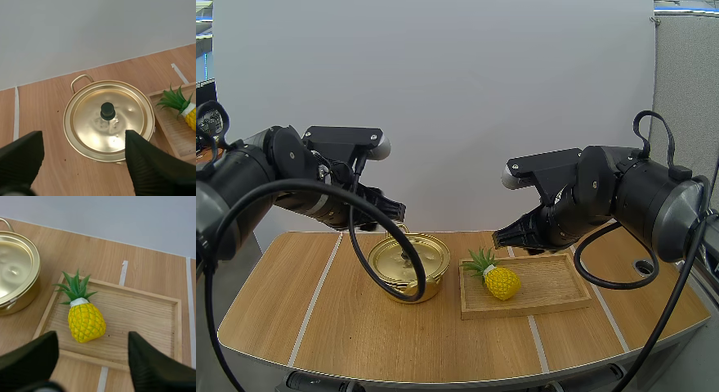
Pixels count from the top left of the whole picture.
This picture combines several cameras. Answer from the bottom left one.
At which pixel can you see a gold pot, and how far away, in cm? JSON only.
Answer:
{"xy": [4, 273], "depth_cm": 28.5}

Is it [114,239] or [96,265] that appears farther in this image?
[114,239]

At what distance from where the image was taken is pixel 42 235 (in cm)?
43.4

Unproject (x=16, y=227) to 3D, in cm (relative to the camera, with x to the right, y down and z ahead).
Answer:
(-21.9, -17.9, 44.5)

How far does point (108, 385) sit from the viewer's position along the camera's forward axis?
0.872 ft

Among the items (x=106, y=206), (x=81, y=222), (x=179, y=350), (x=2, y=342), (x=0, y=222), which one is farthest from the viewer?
(x=0, y=222)

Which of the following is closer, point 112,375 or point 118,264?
point 112,375

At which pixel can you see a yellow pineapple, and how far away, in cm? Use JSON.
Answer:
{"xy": [83, 316], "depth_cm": 25.6}

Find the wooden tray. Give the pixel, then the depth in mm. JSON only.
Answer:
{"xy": [151, 318], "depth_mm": 317}

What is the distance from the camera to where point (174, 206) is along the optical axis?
0.310 meters

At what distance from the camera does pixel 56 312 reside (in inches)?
12.63

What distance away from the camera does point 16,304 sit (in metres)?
0.287

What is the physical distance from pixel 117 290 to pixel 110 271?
6.3 cm

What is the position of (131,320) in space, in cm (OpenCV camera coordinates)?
(6.8, 5.4, 31.4)

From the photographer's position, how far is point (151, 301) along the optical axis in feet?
1.097

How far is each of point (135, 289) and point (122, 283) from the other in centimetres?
4.5

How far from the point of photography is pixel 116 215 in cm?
36.4

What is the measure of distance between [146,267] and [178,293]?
98 millimetres

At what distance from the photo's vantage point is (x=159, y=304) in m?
0.331

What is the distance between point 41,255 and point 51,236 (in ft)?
0.219
